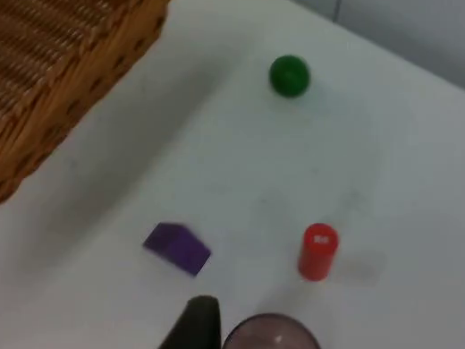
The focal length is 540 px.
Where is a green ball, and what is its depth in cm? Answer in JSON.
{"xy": [289, 74], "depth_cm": 57.2}
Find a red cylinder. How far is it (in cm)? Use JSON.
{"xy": [319, 247], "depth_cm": 44.2}
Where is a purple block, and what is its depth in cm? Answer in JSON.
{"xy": [172, 242], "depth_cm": 47.1}
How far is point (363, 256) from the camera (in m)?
0.504
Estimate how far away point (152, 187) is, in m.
0.536
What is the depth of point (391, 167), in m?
0.557
